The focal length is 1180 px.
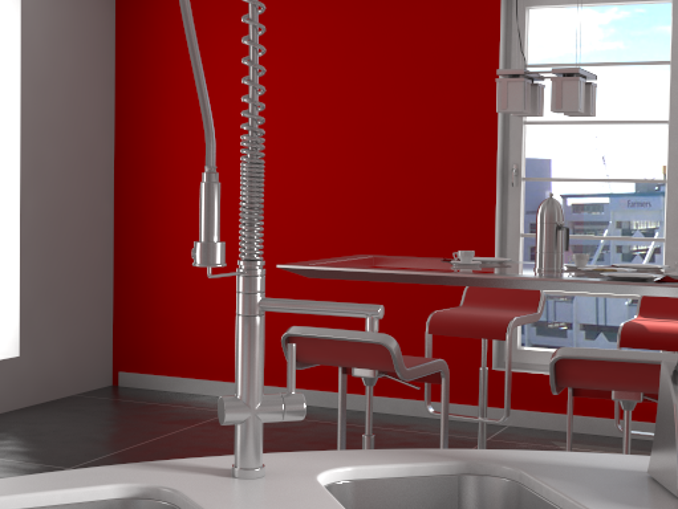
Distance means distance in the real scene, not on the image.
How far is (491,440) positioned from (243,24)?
2858 millimetres

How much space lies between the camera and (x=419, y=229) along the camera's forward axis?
6604mm

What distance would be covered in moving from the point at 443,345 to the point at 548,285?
262cm

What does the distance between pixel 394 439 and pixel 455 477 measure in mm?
4279

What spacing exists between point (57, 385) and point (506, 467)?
5.57 meters

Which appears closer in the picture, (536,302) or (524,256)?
(536,302)

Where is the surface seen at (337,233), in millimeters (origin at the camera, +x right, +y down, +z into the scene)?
(-7, -120, 6815)

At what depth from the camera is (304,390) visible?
693cm

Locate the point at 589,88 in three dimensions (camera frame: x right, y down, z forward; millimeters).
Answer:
(923, -613, 4313)

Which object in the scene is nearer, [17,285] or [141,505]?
[141,505]

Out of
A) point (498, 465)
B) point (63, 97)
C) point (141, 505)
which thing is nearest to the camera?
point (141, 505)

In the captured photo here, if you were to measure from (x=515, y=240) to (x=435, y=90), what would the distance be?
94cm

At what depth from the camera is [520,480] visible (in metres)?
1.76

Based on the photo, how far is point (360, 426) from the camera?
6.36 meters

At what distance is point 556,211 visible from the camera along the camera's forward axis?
4.28m

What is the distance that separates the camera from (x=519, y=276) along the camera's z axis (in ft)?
13.2

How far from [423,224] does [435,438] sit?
1225 millimetres

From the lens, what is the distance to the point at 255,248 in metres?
1.68

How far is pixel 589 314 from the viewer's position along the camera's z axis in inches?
250

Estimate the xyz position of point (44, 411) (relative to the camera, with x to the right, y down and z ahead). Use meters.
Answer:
(-1.65, 0.88, 6.62)

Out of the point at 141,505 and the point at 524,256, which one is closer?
the point at 141,505

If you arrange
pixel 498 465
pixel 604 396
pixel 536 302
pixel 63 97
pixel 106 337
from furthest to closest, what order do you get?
pixel 106 337 → pixel 63 97 → pixel 536 302 → pixel 604 396 → pixel 498 465

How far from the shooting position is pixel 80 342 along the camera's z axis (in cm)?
718
